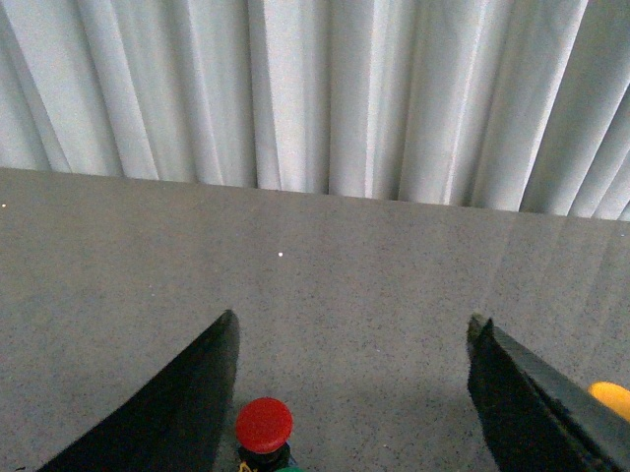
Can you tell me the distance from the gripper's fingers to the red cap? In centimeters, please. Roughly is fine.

19

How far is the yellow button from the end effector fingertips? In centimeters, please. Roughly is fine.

28

